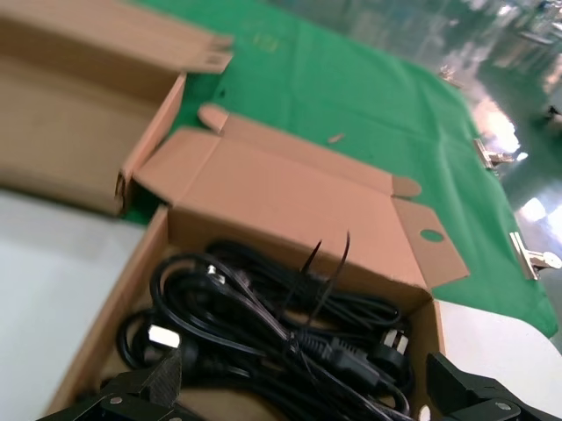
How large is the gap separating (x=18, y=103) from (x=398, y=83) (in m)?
0.618

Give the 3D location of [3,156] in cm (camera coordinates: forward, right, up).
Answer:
(31.4, -25.9, 5.2)

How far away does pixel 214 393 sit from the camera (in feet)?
0.821

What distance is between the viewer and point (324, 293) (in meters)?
0.295

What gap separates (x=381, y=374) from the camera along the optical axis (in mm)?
266

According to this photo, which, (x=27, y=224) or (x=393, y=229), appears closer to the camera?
(x=27, y=224)

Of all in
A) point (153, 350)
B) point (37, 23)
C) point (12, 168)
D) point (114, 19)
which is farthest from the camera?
point (114, 19)

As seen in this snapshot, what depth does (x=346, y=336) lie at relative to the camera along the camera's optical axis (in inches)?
11.60

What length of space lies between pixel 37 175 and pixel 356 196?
0.320 metres

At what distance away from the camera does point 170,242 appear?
0.997ft

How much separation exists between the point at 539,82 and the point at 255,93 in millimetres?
4725

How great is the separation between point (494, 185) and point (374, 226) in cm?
32.7

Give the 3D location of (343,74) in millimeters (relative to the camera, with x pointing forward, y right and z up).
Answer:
(630, 112, 253)

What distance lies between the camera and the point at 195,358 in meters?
0.228

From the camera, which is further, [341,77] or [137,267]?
[341,77]

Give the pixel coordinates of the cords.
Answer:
(281, 333)

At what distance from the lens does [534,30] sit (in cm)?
510.4

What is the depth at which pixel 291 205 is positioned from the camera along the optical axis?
342 millimetres
